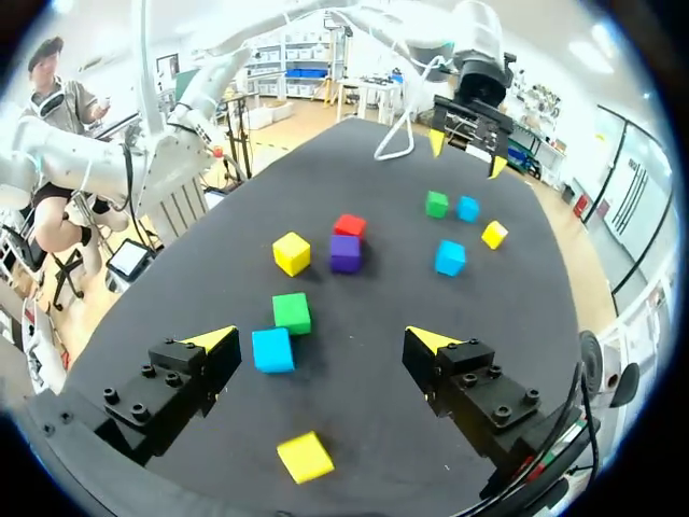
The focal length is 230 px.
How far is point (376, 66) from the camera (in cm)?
302.7
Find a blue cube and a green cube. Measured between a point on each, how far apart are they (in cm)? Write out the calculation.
Blue cube: at (273, 349), depth ≈ 16.7 cm
Green cube: at (292, 312), depth ≈ 19.1 cm
Difference across the image ≈ 2.8 cm
Depth difference = 19.1 − 16.7 = 2.4 cm
Total distance = √(difference across the image² + depth difference²) = √(2.8² + 2.4²) = 3.7 cm
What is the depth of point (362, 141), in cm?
53.2
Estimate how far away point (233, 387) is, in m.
0.165
